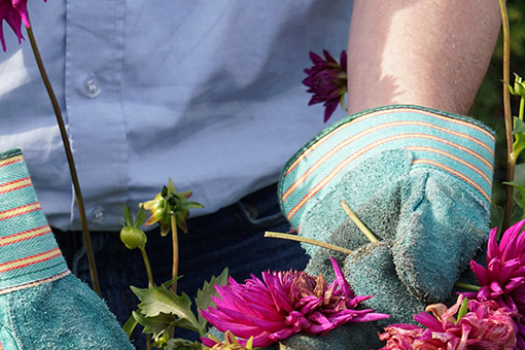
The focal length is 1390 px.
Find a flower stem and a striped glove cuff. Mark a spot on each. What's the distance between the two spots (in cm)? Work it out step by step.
Flower stem: pixel (69, 163), depth ≈ 80.6 cm
Striped glove cuff: pixel (383, 135), depth ≈ 82.2 cm
Gap across the image ≈ 18.5 cm
Depth gap = 82.2 − 80.6 = 1.6 cm
Distance = √(gap across the image² + depth gap²) = √(18.5² + 1.6²) = 18.6 cm
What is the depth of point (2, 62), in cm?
96.0
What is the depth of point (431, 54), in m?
0.86
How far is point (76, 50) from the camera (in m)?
0.96
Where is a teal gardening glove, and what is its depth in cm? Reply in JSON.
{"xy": [1, 328], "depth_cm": 78.5}
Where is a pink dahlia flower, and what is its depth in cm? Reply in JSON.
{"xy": [284, 307], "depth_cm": 68.3}
